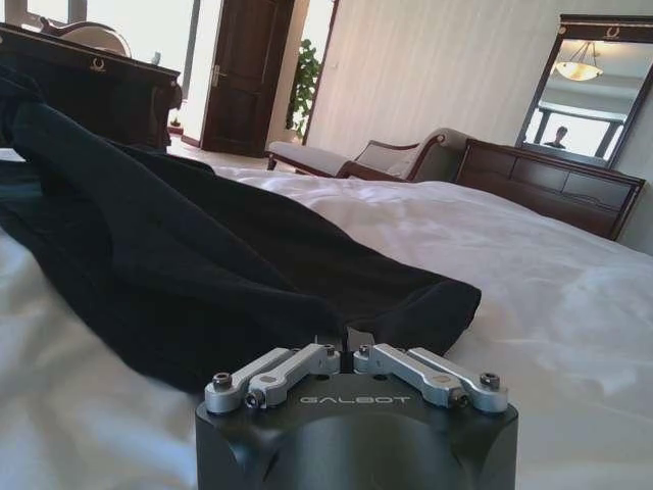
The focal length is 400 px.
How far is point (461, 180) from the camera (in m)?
3.10
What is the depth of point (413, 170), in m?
3.10
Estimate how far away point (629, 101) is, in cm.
272.4
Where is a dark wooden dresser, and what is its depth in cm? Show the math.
Position in the image: (590, 198)
Edges: (466, 156), (629, 210)
Span in the image = sqrt((629 - 466)**2 + (210 - 156)**2) = 172 px
Real span ~ 110.5 cm
Distance from the camera = focal length * real span / span in the image = 400 * 110.5 / 172 = 257.0 cm
